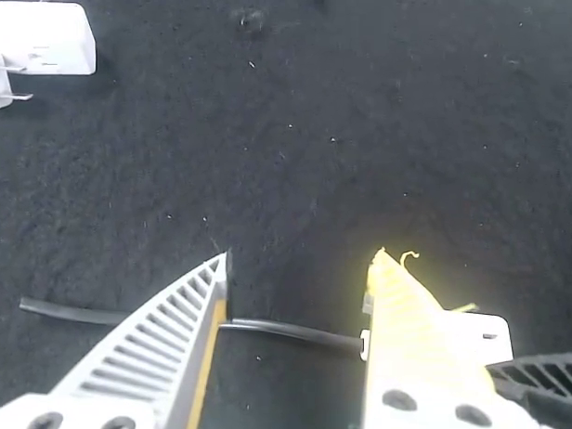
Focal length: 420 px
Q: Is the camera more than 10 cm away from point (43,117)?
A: Yes.
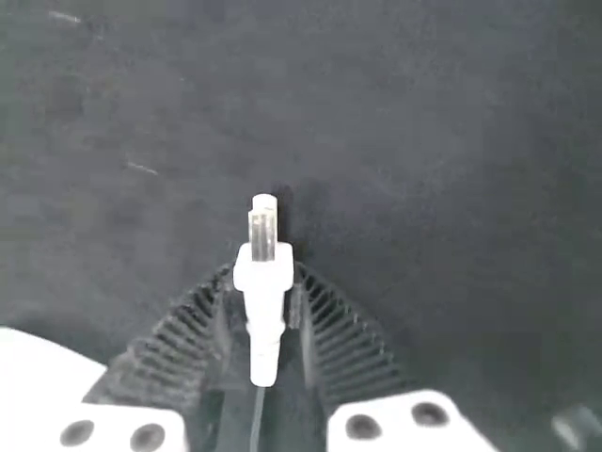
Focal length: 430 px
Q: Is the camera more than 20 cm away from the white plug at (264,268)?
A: No.
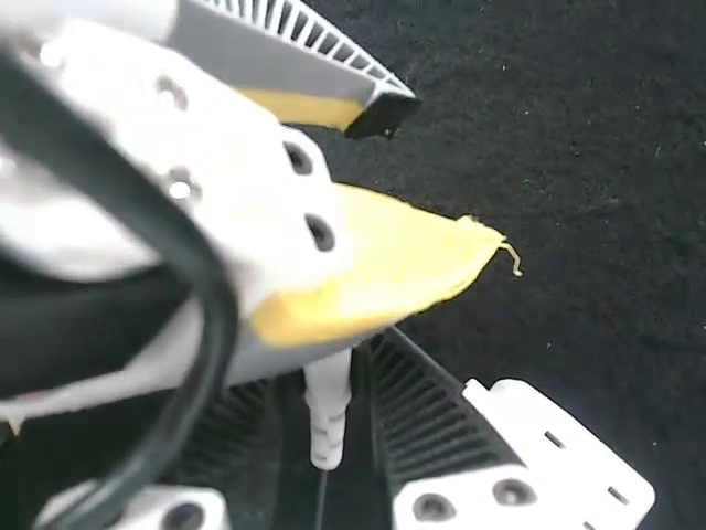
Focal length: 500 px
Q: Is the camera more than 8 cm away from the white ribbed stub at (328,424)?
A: Yes.
